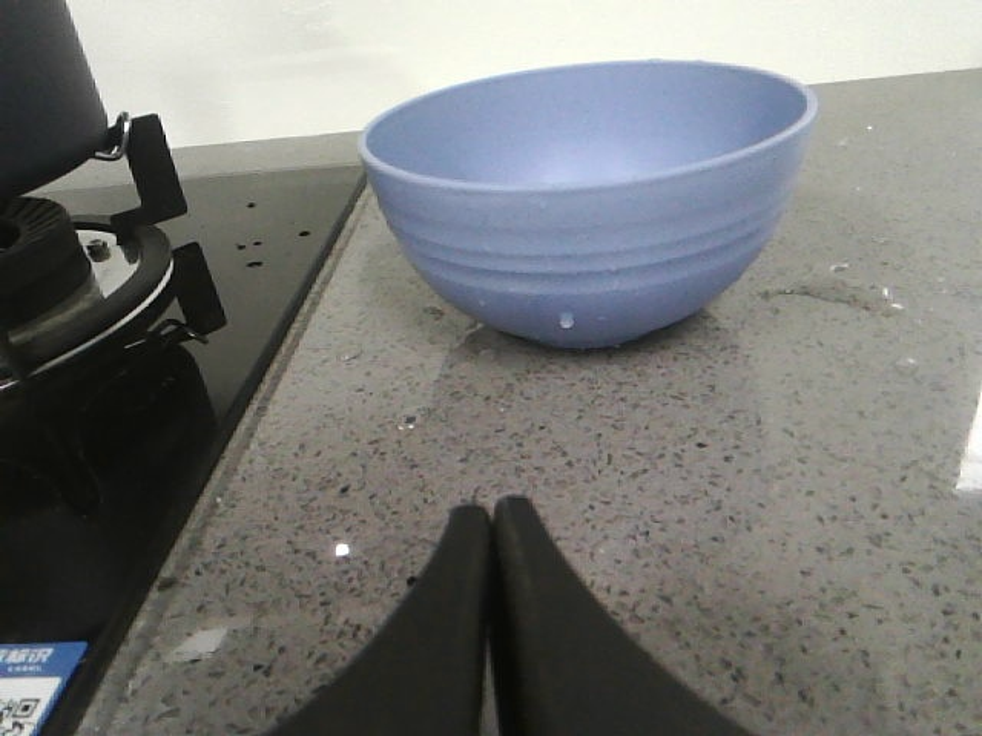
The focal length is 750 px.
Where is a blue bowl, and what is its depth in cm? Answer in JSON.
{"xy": [577, 206], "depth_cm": 19.3}
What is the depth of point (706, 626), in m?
0.163
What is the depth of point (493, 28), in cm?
53.0
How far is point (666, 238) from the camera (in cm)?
20.2
